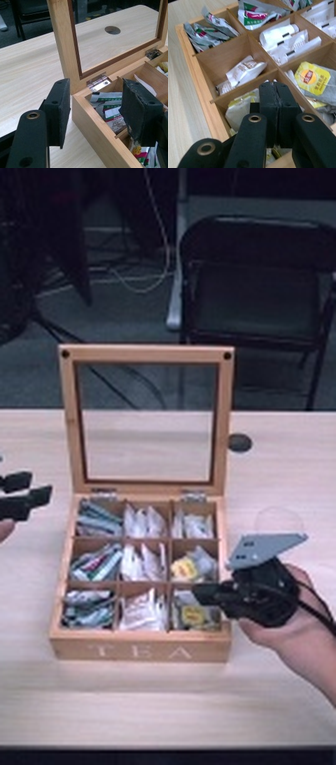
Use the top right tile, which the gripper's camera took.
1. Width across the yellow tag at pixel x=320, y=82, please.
~3.2 cm
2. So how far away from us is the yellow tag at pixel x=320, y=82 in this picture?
~15.0 cm
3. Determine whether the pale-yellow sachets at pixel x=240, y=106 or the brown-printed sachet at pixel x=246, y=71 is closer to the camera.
the pale-yellow sachets
